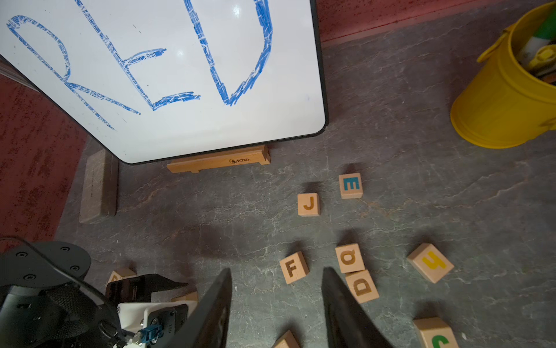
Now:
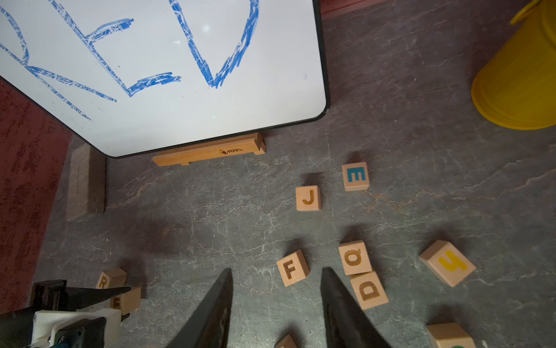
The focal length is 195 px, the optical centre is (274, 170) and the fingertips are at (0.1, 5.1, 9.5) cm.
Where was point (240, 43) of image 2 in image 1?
[254, 71]
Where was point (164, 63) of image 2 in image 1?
[187, 84]
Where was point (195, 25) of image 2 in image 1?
[217, 56]
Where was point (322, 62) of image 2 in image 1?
[321, 86]
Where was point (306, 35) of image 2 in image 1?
[309, 66]
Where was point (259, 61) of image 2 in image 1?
[269, 85]
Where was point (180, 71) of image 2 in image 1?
[201, 91]
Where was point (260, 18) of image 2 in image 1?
[272, 52]
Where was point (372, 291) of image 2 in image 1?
[364, 287]
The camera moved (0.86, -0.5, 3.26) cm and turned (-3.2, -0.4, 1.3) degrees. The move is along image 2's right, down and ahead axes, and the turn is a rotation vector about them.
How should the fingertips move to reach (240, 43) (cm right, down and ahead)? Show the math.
Same point in image 1: (254, 71)
Lens distortion: small
With the camera's turn undone = (254, 71) rotated by (3.2, 0.4, -1.3) degrees = (252, 57)
Disparity in y = 57 - 43 = 14 px
Pixels from centre = 57 - 170 = -113 px
Depth = (focal length · move down - pixels from centre · move ahead) / disparity = (195 · (-0.5) - (-113) · 3.26) / 14 = (-97.5 - (-368.38)) / 14 = 270.88 / 14 = 19.3 cm
Right of the camera ≈ -3.4 cm
Down from the camera ≈ -11.7 cm
Offset = (right, down, depth) - fingertips = (-3.4, -11.7, 19.3) - (0.1, 5.1, 9.5) = (-3.5, -16.8, 9.8) cm
Would closing now pinch that exact spot? no
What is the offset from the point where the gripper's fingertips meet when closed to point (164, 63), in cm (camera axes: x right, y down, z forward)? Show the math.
Same point in image 1: (187, 84)
Lens distortion: small
With the camera's turn undone = (187, 84) rotated by (3.2, 0.4, -1.3) degrees = (184, 73)
Disparity in x = 184 - 164 = 20 px
Pixels from centre = 184 - 274 = -90 px
Depth = (focal length · move right - pixels from centre · move ahead) / disparity = (195 · 0.86 - (-90) · 3.26) / 20 = (167.7 - (-293.4)) / 20 = 461.1 / 20 = 23.1 cm
Right of the camera ≈ -13.0 cm
Down from the camera ≈ -11.7 cm
Offset = (right, down, depth) - fingertips = (-13.0, -11.7, 23.1) - (0.1, 5.1, 9.5) = (-13.1, -16.8, 13.6) cm
Would closing now pinch that exact spot? no
